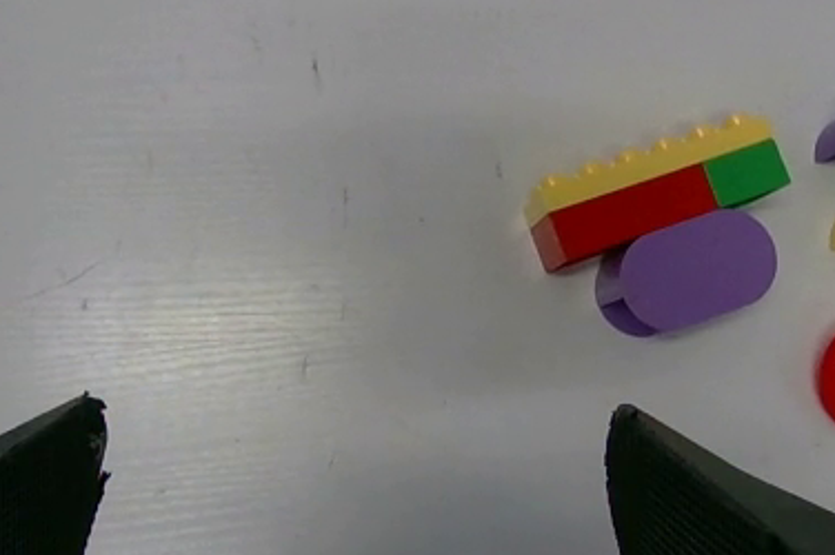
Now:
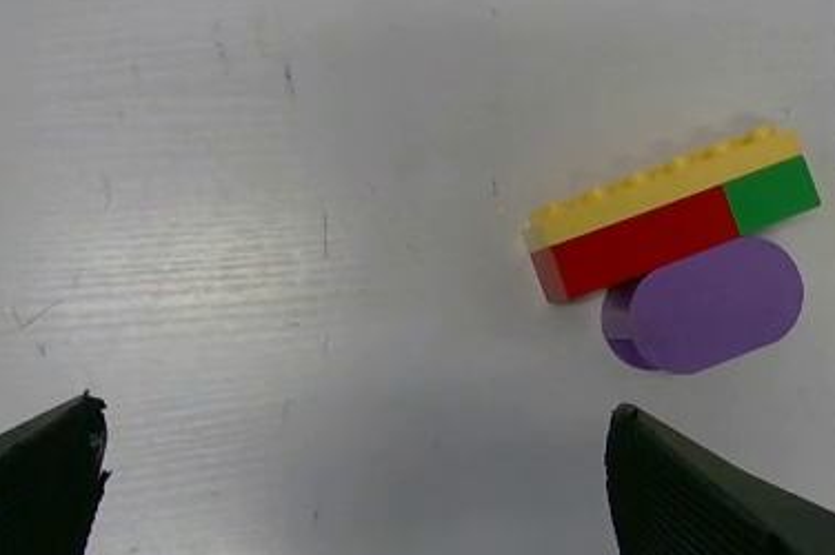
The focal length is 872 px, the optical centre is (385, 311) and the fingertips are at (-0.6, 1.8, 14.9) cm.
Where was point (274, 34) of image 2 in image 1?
[304, 31]
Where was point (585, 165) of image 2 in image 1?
[579, 151]
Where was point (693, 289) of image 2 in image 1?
[677, 254]
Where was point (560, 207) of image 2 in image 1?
[557, 180]
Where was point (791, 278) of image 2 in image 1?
[765, 246]
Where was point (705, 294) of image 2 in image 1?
[687, 258]
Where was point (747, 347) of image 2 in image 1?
[727, 307]
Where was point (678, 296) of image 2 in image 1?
[664, 259]
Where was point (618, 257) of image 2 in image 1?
[609, 224]
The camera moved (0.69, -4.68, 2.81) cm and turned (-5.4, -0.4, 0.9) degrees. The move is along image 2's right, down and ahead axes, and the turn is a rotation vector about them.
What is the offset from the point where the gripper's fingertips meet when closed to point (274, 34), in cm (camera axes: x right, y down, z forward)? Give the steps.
Same point in image 1: (304, 31)
Lens distortion: small
Corrected for the turn = (304, 31) rotated by (5.4, 0.4, -0.9) degrees = (302, -61)
Disparity in y = -61 - 34 = -95 px
Pixels from centre = -61 - 311 = -372 px
Depth = (focal length * move down - pixels from centre * move ahead) / disparity = (872 * (-4.68) - (-372) * 2.81) / (-95) = (-4080.96 - (-1045.32)) / (-95) = -3035.64 / (-95) = 32.0 cm
Right of the camera = (x - centre x) * depth / focal length = (274 - 385) * 32.0 / 872 = -4.1 cm
Down from the camera = (y - centre y) * depth / focal length = (34 - 311) * 32.0 / 872 = -10.2 cm
From the fingertips = (right, down, depth) - fingertips = (-4.1, -10.2, 32.0) - (-0.6, 1.8, 14.9) = (-3.5, -12.0, 17.1) cm
Between the fingers? no
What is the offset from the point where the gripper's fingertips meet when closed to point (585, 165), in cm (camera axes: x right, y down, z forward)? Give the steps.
Same point in image 1: (579, 151)
Lens distortion: small
Corrected for the turn = (579, 151) rotated by (5.4, 0.4, -0.9) degrees = (587, 61)
Disparity in y = 61 - 165 = -104 px
Pixels from centre = 61 - 311 = -250 px
Depth = (focal length * move down - pixels from centre * move ahead) / disparity = (872 * (-4.68) - (-250) * 2.81) / (-104) = (-4080.96 - (-702.5)) / (-104) = -3378.46 / (-104) = 32.5 cm
Right of the camera = (x - centre x) * depth / focal length = (585 - 385) * 32.5 / 872 = 7.5 cm
Down from the camera = (y - centre y) * depth / focal length = (165 - 311) * 32.5 / 872 = -5.4 cm
From the fingertips = (right, down, depth) - fingertips = (7.5, -5.4, 32.5) - (-0.6, 1.8, 14.9) = (8.1, -7.2, 17.6) cm
Between the fingers? no
